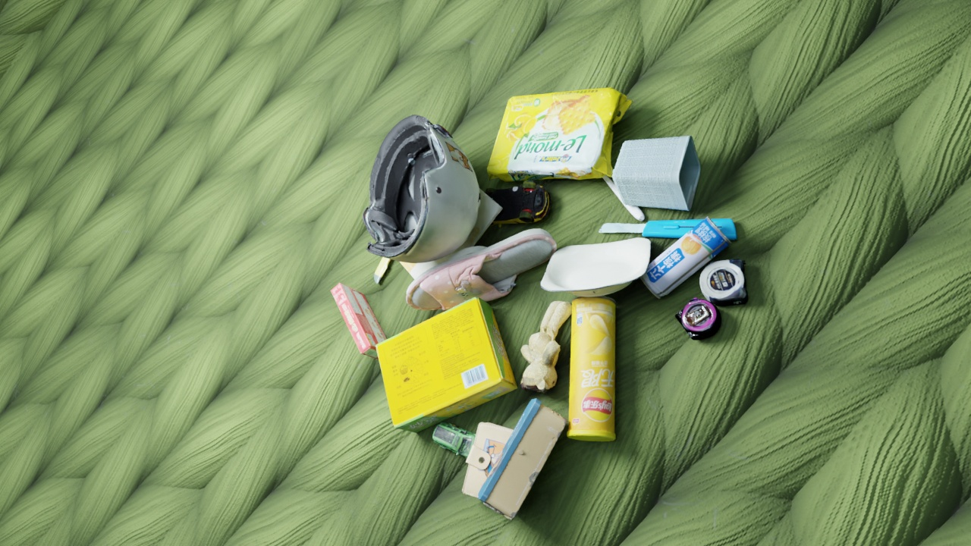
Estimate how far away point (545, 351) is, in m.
1.076
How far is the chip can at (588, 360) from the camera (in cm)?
105.5
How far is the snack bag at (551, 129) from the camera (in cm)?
120.4
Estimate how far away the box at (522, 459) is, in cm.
103.7
